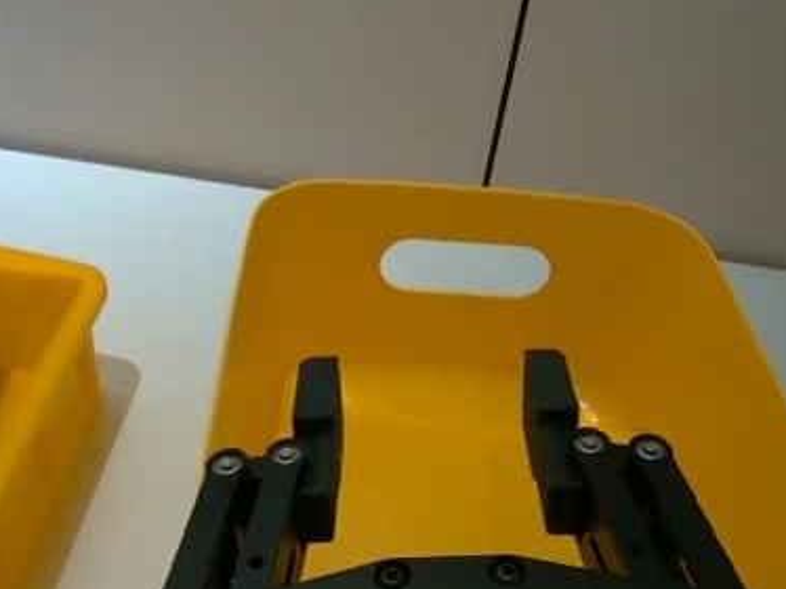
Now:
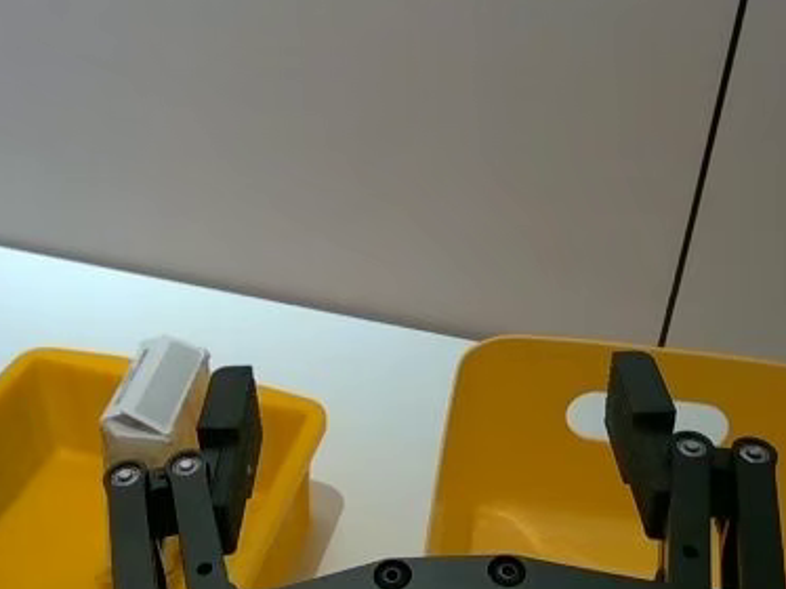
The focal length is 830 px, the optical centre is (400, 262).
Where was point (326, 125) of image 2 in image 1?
out of view
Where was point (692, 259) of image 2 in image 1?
[518, 95]
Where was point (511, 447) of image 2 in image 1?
[324, 304]
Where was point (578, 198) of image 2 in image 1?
[396, 28]
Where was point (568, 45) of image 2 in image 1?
out of view
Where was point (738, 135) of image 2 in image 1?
out of view
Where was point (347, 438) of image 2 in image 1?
[145, 306]
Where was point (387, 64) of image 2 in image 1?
out of view
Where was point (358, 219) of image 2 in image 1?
[146, 56]
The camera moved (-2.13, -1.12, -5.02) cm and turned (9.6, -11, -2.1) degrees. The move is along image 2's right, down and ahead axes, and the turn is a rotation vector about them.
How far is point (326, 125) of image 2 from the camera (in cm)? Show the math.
Same point in image 1: out of view, so can't triangulate
Depth by eye ~ 55.2 cm
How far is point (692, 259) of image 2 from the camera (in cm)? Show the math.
Same point in image 1: (518, 95)
Lens distortion: small
Without the rotation = (518, 95) rotated by (-9.6, 11, 2.1) degrees = (687, 240)
Shift in y = 240 - 259 = -19 px
Pixels from centre = 240 - 262 = -22 px
Depth = (focal length * move down - pixels from centre * move ahead) / shift = (830 * (-1.12) - (-22) * (-5.02)) / (-19) = (-929.6 - 110.44) / (-19) = -1040.04 / (-19) = 54.7 cm
